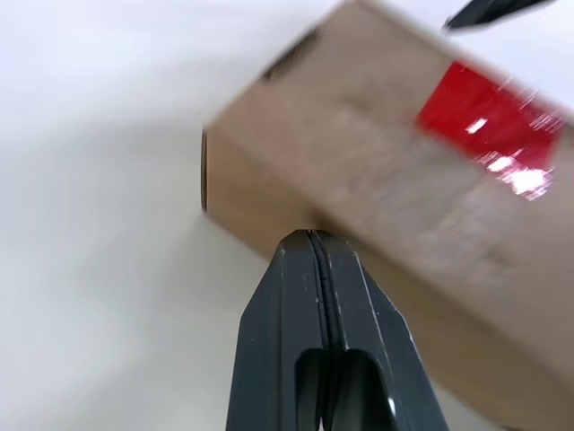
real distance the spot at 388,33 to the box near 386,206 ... 7.1 cm.
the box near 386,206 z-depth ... 9.3 cm.
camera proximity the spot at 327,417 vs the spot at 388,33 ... The spot at 327,417.
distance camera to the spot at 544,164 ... 10.6 cm.
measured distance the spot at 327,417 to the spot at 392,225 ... 4.8 cm.
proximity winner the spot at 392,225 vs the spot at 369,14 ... The spot at 392,225.
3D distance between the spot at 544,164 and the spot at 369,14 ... 7.9 cm.
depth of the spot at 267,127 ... 9.8 cm.
